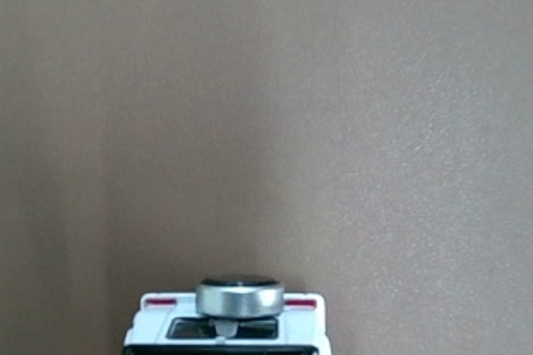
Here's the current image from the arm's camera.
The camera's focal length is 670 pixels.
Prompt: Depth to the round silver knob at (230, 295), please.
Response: 15.2 cm.

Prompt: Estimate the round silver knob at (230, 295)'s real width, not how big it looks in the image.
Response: 1.0 cm.

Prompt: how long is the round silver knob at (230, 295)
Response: 2.0 cm.

